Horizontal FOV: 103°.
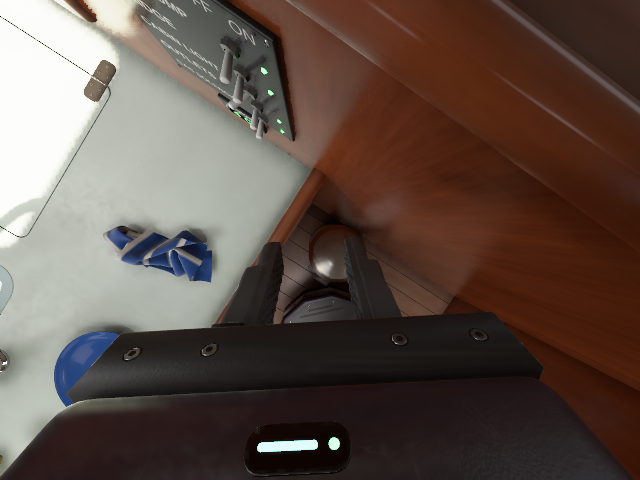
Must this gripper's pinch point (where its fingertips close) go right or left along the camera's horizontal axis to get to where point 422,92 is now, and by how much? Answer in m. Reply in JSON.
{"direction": "right", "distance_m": 0.048}

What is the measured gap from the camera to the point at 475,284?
0.651 meters

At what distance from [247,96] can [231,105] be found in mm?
21

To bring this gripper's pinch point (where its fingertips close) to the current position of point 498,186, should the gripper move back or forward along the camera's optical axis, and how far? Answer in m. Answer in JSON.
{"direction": "forward", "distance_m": 0.019}

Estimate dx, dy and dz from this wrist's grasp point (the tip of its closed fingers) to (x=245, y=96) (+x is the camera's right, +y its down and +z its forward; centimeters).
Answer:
(-7.9, -16.9, 12.5)

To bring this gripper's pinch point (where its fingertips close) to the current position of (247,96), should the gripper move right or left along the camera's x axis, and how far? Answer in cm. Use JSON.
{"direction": "left", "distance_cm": 7.7}

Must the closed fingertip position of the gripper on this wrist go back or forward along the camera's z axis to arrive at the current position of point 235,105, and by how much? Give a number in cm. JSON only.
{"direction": "forward", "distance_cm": 12.5}

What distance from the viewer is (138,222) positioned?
1.761 feet

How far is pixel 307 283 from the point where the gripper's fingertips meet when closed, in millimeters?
1332

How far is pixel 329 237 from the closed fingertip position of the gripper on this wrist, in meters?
0.914

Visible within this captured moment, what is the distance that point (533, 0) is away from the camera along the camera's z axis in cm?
11.4

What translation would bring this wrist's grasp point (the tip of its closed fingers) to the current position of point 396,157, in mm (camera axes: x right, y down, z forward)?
(75, -85, 75)

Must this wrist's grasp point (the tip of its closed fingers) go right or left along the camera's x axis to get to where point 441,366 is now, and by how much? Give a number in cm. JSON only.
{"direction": "right", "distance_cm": 3.2}

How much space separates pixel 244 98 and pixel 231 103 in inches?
0.61

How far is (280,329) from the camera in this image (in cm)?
7.4

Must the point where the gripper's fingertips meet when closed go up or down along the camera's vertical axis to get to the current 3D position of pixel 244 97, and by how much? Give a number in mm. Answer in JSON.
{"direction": "up", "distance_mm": 168}

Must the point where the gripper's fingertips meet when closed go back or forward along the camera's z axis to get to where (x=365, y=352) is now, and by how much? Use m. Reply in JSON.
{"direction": "back", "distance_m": 0.099}

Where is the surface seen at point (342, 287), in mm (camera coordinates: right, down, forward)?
(129, 273, 1482)

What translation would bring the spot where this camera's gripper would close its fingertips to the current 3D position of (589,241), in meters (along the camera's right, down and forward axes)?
(0.191, -0.007, 0.015)

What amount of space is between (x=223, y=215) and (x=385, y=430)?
1.793 feet
